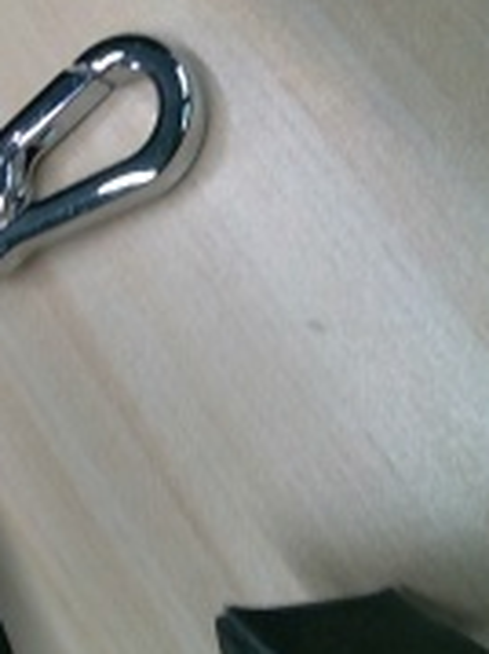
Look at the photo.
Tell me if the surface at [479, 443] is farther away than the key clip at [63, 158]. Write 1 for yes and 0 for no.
0
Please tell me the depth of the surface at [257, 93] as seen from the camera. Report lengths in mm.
108 millimeters
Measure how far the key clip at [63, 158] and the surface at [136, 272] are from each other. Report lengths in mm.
22 millimeters
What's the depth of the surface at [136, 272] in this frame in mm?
115 millimeters
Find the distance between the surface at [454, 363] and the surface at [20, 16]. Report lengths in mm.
86 millimeters
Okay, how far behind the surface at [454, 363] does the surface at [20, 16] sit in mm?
26 millimeters
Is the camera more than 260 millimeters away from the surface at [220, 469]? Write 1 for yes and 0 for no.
0
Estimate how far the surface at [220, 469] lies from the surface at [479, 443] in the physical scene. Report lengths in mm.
35 millimeters
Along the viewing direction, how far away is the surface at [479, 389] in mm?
96 millimeters
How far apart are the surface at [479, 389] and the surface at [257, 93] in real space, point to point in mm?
49 millimeters
